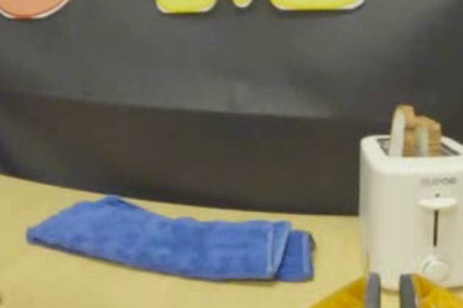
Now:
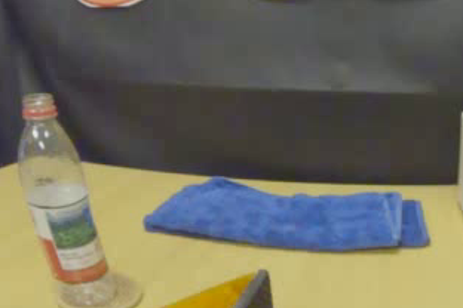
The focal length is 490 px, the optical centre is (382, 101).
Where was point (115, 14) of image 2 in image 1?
[29, 25]
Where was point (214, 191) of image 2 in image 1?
[102, 209]
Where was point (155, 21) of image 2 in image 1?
[65, 34]
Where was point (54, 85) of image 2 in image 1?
out of view
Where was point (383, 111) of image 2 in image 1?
[282, 135]
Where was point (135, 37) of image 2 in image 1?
[46, 50]
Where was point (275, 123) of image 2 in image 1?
[174, 144]
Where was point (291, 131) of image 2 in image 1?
[190, 153]
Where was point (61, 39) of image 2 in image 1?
out of view
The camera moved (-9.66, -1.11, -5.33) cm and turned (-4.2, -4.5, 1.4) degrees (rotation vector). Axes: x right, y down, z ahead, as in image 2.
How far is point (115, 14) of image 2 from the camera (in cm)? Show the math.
Same point in image 1: (29, 25)
Lens distortion: too large to triangulate
Depth by eye ≈ 82.1 cm
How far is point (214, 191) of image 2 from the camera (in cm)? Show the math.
Same point in image 1: (102, 209)
Lens distortion: too large to triangulate
Depth by eye ≈ 71.4 cm
